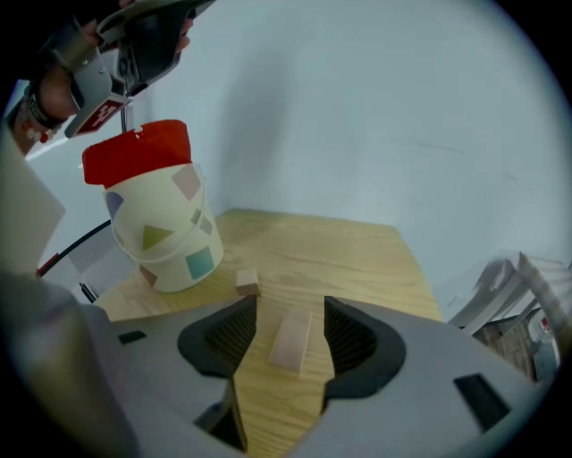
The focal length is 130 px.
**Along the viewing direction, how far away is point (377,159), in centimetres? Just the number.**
28.4

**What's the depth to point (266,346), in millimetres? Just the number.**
123

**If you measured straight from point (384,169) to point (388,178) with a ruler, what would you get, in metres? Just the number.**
0.026

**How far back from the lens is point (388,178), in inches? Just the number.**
11.5

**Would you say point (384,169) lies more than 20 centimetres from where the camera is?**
yes

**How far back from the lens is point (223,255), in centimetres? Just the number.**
27.2

